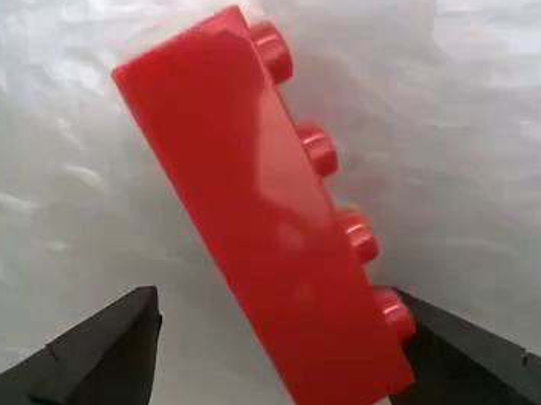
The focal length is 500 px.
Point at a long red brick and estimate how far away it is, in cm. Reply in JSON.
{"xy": [265, 204], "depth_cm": 7.5}
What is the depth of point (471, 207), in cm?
9.9
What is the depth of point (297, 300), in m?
0.080
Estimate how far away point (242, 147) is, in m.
0.073
